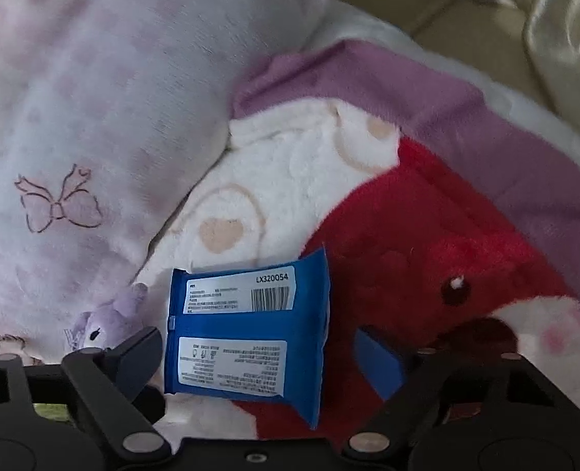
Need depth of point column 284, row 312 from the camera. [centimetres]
17.8 centimetres

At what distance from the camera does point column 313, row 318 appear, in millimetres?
169 millimetres

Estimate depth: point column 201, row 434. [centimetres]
20.5 centimetres

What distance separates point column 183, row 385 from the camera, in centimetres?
20.4 centimetres

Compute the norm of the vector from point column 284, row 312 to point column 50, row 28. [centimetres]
23.4 centimetres

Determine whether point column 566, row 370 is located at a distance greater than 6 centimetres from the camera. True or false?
true

